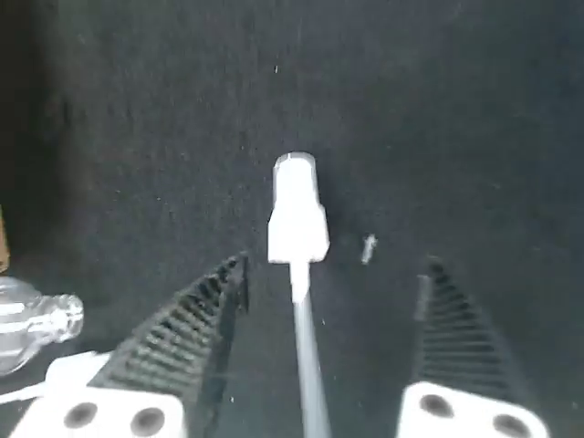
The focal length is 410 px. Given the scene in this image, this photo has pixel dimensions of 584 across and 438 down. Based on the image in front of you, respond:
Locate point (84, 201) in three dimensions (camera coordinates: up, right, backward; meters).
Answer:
(0.006, -0.090, -0.185)

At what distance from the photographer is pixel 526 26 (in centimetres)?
17.9

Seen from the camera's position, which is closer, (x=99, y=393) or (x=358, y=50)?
(x=99, y=393)

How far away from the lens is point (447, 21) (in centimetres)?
17.8

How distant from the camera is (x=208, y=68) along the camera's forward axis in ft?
0.58

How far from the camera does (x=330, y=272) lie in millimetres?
195

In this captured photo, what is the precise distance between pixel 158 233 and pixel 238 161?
0.05 meters

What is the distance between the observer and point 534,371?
0.675ft

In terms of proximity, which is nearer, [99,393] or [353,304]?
[99,393]

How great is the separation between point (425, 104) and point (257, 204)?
0.285ft

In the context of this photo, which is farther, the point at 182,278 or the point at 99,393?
the point at 182,278

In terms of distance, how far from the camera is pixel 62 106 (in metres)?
0.18

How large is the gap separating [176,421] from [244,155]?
127 millimetres

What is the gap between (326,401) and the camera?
0.20 m

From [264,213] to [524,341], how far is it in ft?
0.47

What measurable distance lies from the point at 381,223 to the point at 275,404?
0.338 ft

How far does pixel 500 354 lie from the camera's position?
0.09 metres

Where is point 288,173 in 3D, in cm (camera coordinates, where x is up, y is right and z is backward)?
(1.7, 0.1, -17.1)

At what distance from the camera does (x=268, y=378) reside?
0.20 meters

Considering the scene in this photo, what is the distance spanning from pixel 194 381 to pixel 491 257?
0.526ft

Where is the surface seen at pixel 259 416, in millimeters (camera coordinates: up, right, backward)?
(-99, -13, -204)
